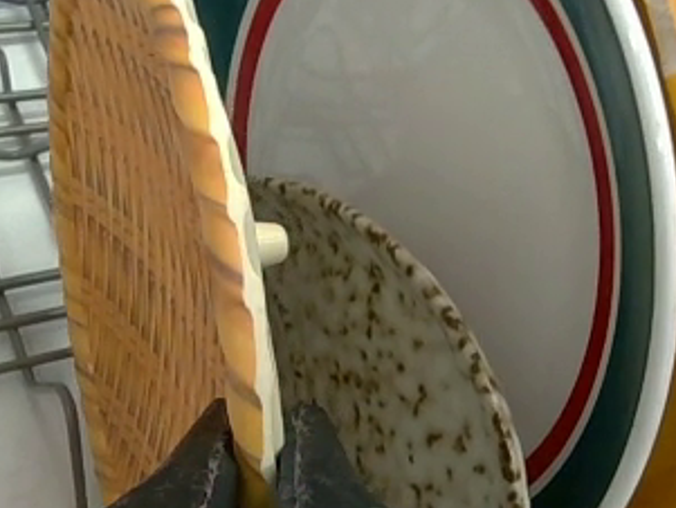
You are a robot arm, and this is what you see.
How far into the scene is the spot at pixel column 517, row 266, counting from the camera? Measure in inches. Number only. 7.6
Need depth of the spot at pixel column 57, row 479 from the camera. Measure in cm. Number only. 26.2
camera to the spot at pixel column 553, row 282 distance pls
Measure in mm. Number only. 183
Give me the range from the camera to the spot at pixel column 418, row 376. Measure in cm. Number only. 18.5
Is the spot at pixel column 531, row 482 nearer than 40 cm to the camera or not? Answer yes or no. yes
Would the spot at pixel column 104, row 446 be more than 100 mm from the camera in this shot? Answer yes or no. yes
